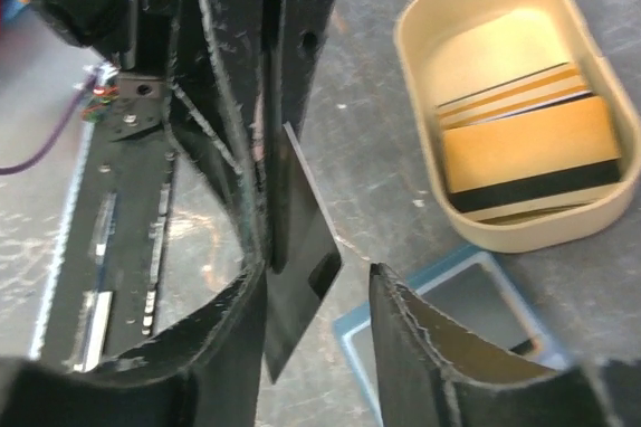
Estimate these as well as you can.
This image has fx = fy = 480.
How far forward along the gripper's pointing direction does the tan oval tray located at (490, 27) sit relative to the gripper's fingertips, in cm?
23.7 centimetres
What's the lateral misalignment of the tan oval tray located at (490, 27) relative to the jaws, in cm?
12.0 centimetres to the right
